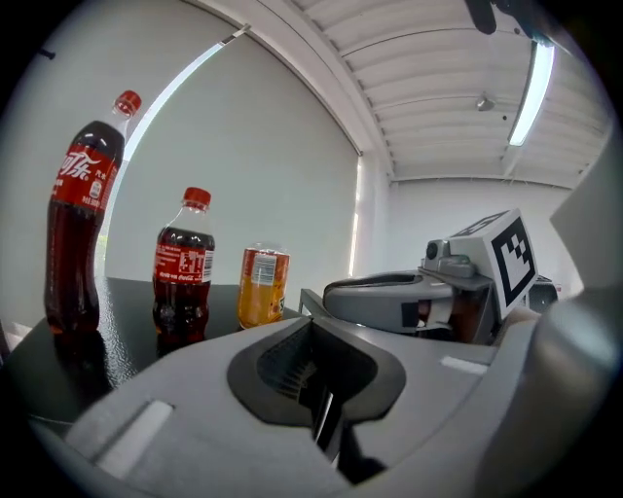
- What depth would a depth sensor at the camera report for the spot at (310, 297)?
- 0.448m.
- Depth estimate for the spot at (268, 266), please.
- 0.177m.
- Seen from the camera, which is farther off, the spot at (384, 306) or the spot at (405, 204)?
- The spot at (405, 204).
- Where along the depth axis is the spot at (213, 127), counting from the camera?
- 0.468m.
